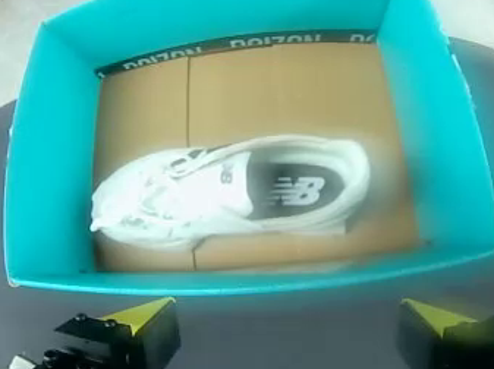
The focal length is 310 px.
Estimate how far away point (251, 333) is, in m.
0.322
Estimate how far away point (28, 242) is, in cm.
21.1
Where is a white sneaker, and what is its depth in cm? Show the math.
Position in the image: (173, 199)
Edges: (224, 146), (234, 233)
Apparent size = sqrt((234 - 224)**2 + (233 - 146)**2) = 88 px
True size ~ 7.1 cm
Distance from the camera = focal length * true size / apparent size = 310 * 7.1 / 88 = 25.0 cm
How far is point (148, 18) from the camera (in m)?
0.277
